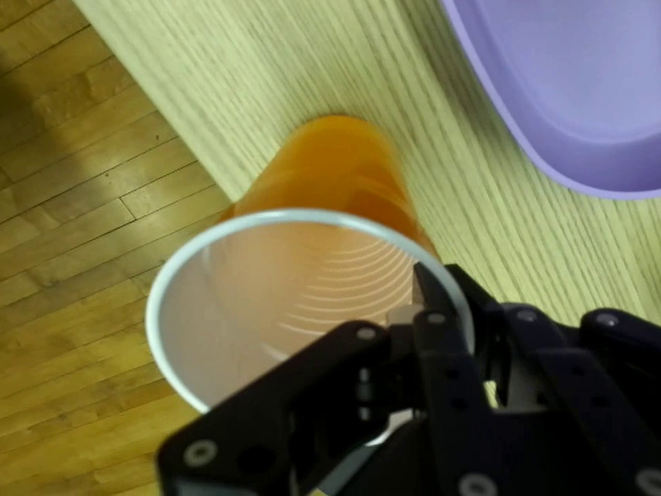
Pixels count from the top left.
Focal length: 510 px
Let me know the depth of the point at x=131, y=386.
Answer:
54.7 inches
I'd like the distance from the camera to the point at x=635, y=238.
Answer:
9.9 inches
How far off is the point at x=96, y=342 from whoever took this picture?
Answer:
51.7 inches
